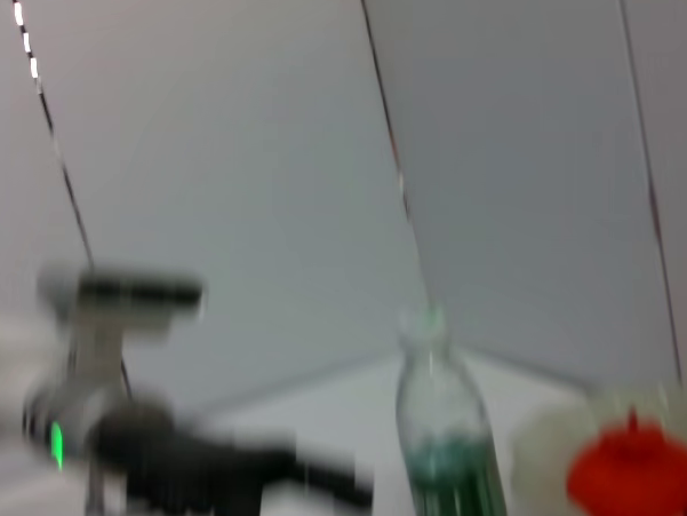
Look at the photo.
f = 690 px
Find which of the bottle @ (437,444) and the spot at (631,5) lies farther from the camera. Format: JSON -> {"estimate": "spot at (631,5)"}
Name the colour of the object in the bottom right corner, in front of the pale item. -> Red
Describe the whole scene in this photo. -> A blurry view shows a clear bottle with a green lower part standing near the bottom, with a red object in front of something pale to its right. On the left is a grey and black robot arm with a small green light. Behind them are plain grey panels separated by thin dark lines.
